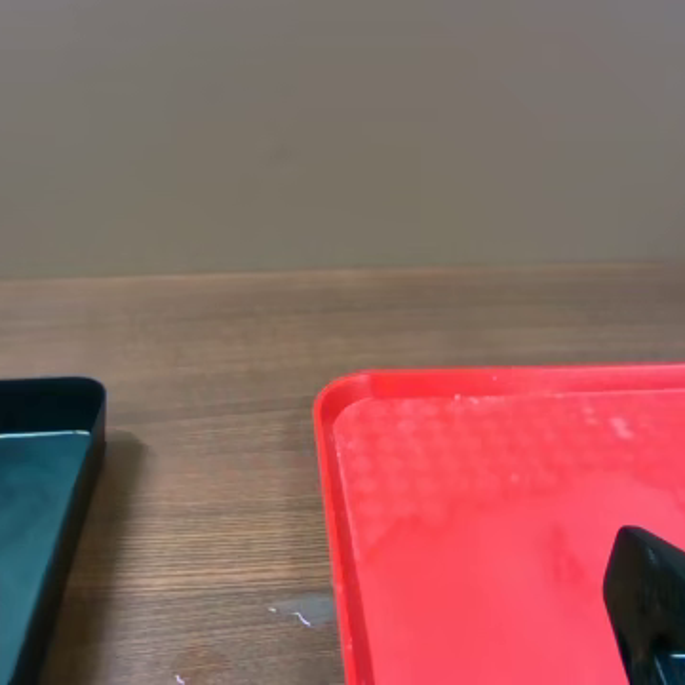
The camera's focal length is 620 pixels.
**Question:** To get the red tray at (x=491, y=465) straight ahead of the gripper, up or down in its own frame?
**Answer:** down

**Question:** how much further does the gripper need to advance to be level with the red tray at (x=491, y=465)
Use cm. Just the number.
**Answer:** 22.5

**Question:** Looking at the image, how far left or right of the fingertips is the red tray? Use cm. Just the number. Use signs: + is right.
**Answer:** +11.3

